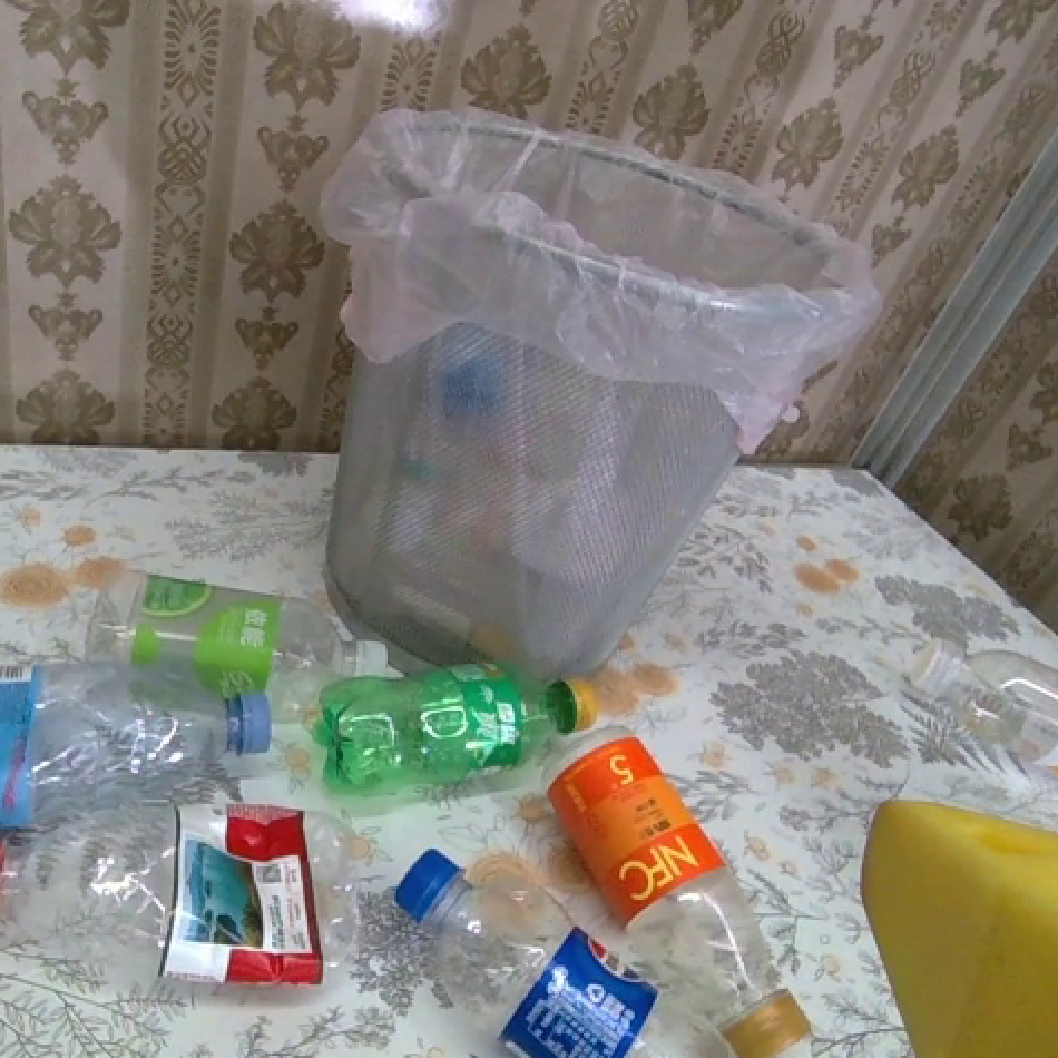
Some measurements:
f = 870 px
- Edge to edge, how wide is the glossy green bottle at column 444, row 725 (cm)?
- 5.7 cm
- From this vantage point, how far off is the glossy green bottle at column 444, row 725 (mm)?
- 447 mm
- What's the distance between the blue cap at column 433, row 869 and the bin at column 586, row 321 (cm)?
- 24.8 cm
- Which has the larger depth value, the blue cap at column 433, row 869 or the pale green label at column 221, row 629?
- The pale green label
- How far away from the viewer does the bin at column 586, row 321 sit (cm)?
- 36.0 cm
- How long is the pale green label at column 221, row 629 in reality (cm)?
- 7.2 cm
